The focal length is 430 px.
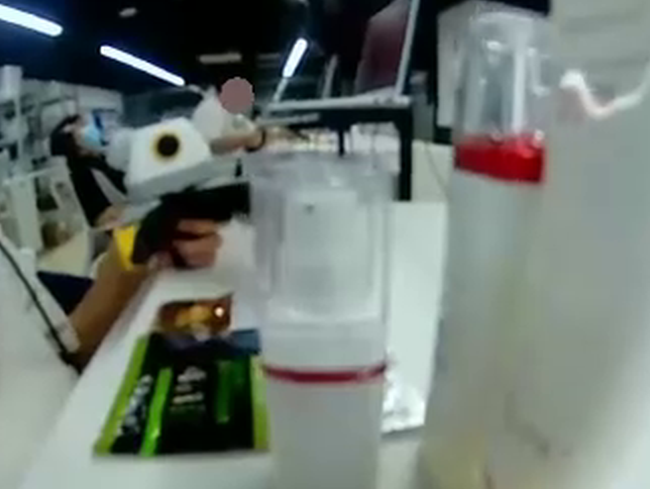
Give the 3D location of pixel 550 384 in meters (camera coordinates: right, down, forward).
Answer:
(0.053, 0.030, 0.085)

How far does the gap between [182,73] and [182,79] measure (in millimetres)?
176

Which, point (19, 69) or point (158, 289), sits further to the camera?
point (19, 69)

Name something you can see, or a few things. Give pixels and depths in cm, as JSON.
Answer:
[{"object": "taller bottle", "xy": [489, 255], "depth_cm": 11.3}, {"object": "small pump bottle", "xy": [323, 380], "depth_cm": 8.8}, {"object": "broad white tube", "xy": [620, 215], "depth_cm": 6.6}]

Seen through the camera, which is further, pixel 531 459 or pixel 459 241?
pixel 459 241

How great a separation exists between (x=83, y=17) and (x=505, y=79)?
5.19 m

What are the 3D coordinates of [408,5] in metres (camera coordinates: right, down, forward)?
(0.161, -0.485, 0.736)

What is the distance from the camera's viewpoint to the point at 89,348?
44.3 cm

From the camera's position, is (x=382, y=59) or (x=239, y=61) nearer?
(x=382, y=59)

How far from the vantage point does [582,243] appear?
77mm

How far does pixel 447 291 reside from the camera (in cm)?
13.9

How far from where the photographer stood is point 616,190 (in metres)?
0.07

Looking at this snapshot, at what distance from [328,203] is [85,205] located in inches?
67.22

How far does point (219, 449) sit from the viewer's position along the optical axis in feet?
0.54

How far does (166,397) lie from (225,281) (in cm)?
17.3

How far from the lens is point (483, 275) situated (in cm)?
11.5

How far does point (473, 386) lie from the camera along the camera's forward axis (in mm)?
122

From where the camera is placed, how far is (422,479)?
0.15 meters
